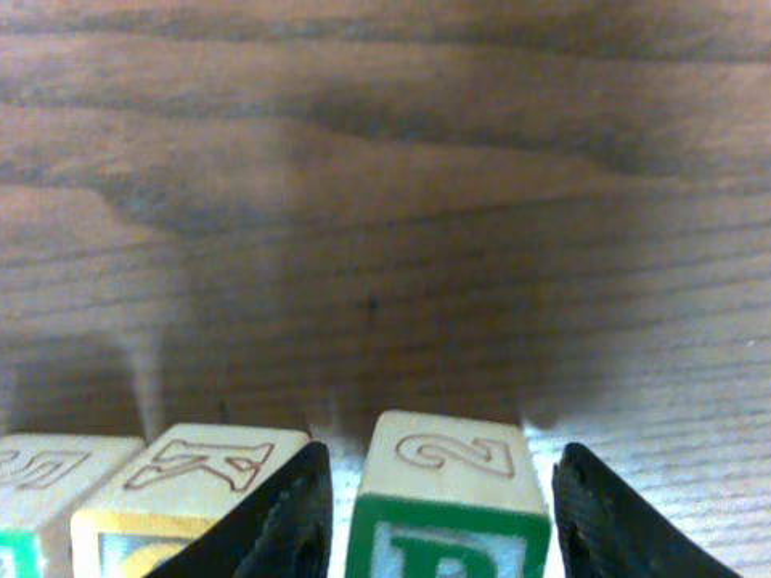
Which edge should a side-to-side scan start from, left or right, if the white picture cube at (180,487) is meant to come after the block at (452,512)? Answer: Right
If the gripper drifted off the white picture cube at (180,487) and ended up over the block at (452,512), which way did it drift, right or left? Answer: Right
